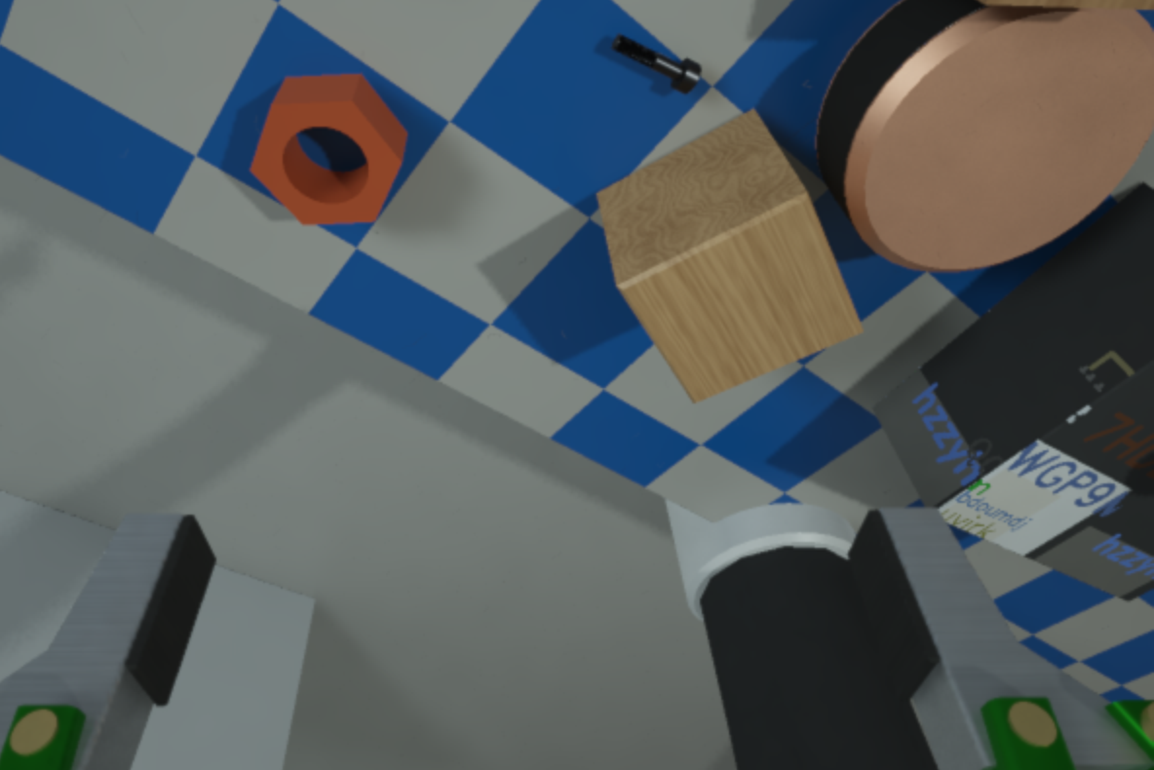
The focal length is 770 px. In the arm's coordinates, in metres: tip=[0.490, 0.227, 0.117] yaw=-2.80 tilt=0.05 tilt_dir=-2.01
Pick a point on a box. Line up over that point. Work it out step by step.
Box: at (1049, 412)
Spot straight below the gripper: (509, 93)
Offset right in the picture ≈ 0.180 m
Offset up in the picture ≈ -0.094 m
Picture right, in the arm's axes = (cos(yaw), sin(yaw)) = (cos(-2.80), sin(-2.80)) = (-0.942, -0.335)
Picture up, in the arm's axes = (-sin(yaw), cos(yaw)) = (0.335, -0.942)
Move = offset right × picture right + offset up × picture up = 0.180 × (-0.942, -0.335) + (-0.094) × (0.335, -0.942) = (-0.201, 0.028) m
New position = tip + move = (0.490, 0.227) + (-0.201, 0.028) = (0.289, 0.255) m
Distance to move = √((-0.201)² + 0.028²) = 0.203 m
Lined up before moving (within 0.02 m)? 0.203 ≥ 0.02, so no
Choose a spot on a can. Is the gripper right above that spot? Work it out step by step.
Can: at (983, 125)
Spot straight below the gripper: (509, 93)
Offset right in the picture ≈ 0.128 m
Offset up in the picture ≈ 0.002 m
Picture right, in the arm's axes = (cos(yaw), sin(yaw)) = (cos(-2.80), sin(-2.80)) = (-0.942, -0.335)
Picture up, in the arm's axes = (-sin(yaw), cos(yaw)) = (0.335, -0.942)
Move = offset right × picture right + offset up × picture up = 0.128 × (-0.942, -0.335) + 0.002 × (0.335, -0.942) = (-0.120, -0.045) m
New position = tip + move = (0.490, 0.227) + (-0.120, -0.045) = (0.370, 0.182) m
Distance to move = √((-0.120)² + (-0.045)²) = 0.128 m
Lined up (within 0.02 m)? 0.128 ≥ 0.02, so no
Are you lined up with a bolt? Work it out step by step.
Bolt: at (661, 63)
Spot straight below the gripper: (509, 93)
Offset right in the picture ≈ 0.044 m
Offset up in the picture ≈ 0.011 m
Picture right, in the arm's axes = (cos(yaw), sin(yaw)) = (cos(-2.80), sin(-2.80)) = (-0.942, -0.335)
Picture up, in the arm's axes = (-sin(yaw), cos(yaw)) = (0.335, -0.942)
Move = offset right × picture right + offset up × picture up = 0.044 × (-0.942, -0.335) + 0.011 × (0.335, -0.942) = (-0.038, -0.025) m
New position = tip + move = (0.490, 0.227) + (-0.038, -0.025) = (0.452, 0.202) m
Distance to move = √((-0.038)² + (-0.025)²) = 0.045 m
Lined up (within 0.02 m)? 0.045 ≥ 0.02, so no
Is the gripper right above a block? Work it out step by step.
Block: at (726, 260)
Spot straight below the gripper: (509, 93)
Offset right in the picture ≈ 0.058 m
Offset up in the picture ≈ -0.026 m
Picture right, in the arm's axes = (cos(yaw), sin(yaw)) = (cos(-2.80), sin(-2.80)) = (-0.942, -0.335)
Picture up, in the arm's axes = (-sin(yaw), cos(yaw)) = (0.335, -0.942)
Move = offset right × picture right + offset up × picture up = 0.058 × (-0.942, -0.335) + (-0.026) × (0.335, -0.942) = (-0.063, 0.005) m
New position = tip + move = (0.490, 0.227) + (-0.063, 0.005) = (0.427, 0.232) m
Distance to move = √((-0.063)² + 0.005²) = 0.063 m
Lined up (within 0.02 m)? 0.063 ≥ 0.02, so no
